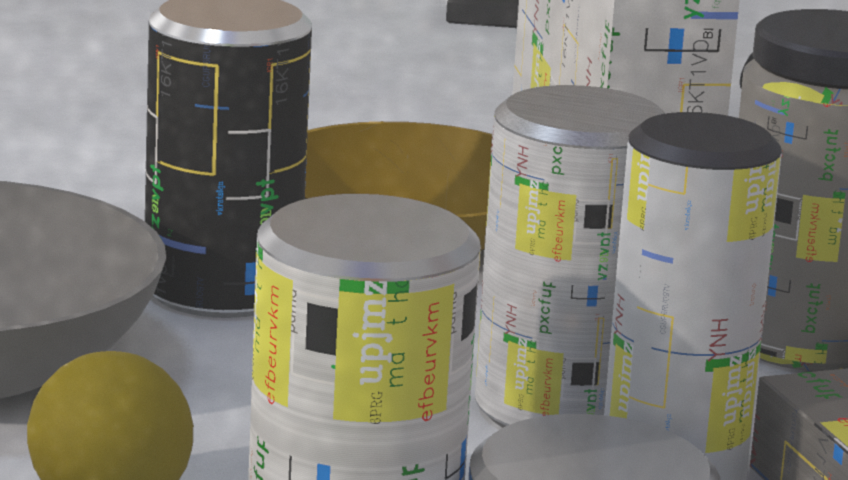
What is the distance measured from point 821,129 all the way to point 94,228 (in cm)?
29.3

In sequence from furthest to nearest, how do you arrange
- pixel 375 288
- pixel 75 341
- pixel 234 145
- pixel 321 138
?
1. pixel 321 138
2. pixel 234 145
3. pixel 75 341
4. pixel 375 288

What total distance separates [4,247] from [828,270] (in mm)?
333

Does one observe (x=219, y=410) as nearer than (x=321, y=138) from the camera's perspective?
Yes

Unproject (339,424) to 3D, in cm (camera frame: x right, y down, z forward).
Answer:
(-2.7, 6.0, 85.9)

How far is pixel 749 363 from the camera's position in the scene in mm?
926

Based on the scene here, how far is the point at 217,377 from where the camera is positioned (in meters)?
1.03

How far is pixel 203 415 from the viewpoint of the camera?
99.2 centimetres

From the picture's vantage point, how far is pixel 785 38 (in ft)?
3.39

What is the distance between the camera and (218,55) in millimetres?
1042

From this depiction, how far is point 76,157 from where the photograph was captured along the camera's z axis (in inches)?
49.84

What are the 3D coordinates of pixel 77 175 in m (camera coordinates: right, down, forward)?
(-0.163, -0.030, 1.241)

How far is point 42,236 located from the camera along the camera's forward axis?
42.40 inches

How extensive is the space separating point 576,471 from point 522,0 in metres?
0.46

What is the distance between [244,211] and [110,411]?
203 mm

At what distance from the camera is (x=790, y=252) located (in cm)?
104.6

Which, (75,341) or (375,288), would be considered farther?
(75,341)

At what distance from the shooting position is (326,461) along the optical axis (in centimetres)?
86.4

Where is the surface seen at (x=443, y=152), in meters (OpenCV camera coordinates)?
(0.009, -0.041, 1.231)

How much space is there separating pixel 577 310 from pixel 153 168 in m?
0.21

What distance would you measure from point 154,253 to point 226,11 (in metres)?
0.11

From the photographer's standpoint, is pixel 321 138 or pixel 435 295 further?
pixel 321 138

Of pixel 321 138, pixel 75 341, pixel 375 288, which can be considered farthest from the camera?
pixel 321 138
